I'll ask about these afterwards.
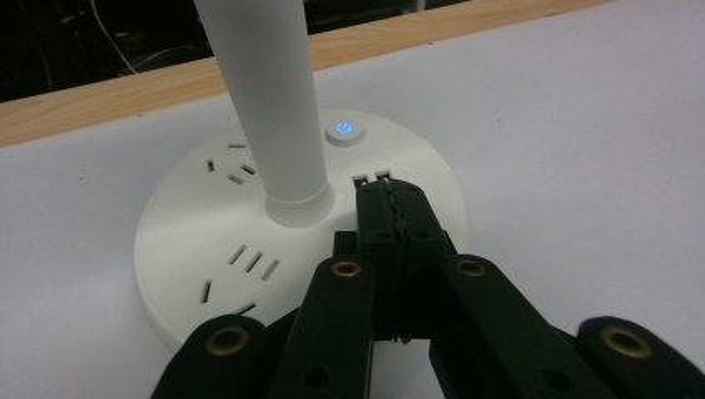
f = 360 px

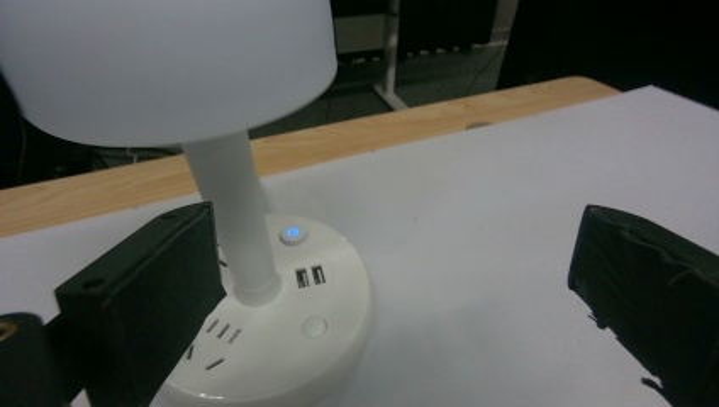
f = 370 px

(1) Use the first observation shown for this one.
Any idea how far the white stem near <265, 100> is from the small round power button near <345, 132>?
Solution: Approximately 6.4 centimetres
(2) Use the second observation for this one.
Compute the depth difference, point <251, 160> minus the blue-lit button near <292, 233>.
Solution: Approximately -7.7 centimetres
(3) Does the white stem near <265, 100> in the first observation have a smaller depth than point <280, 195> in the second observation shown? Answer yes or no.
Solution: Yes
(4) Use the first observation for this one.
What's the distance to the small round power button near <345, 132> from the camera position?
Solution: Approximately 14.9 centimetres
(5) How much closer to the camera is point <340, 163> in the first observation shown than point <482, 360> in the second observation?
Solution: 5.4 centimetres
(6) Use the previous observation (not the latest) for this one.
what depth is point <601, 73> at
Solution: Approximately 22.3 centimetres
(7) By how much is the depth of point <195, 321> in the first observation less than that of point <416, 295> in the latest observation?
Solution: 12.2 centimetres
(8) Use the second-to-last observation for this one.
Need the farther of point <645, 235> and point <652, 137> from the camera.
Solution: Point <652, 137>
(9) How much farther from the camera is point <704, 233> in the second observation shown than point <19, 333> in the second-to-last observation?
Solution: 13.3 centimetres
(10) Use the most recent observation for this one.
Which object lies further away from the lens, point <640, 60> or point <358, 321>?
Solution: Point <640, 60>
